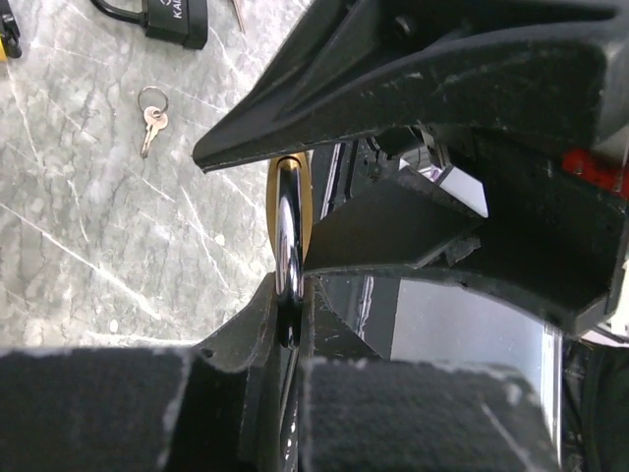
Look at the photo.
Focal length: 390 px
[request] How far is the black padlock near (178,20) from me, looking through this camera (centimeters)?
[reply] about 30.9 cm
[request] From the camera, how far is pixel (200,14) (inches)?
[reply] about 12.5 in
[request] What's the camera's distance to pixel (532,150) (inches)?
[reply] about 4.3 in
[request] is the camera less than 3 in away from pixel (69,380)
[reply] yes
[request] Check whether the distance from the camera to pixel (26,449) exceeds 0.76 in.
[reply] yes
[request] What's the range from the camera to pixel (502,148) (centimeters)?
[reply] about 11.8 cm
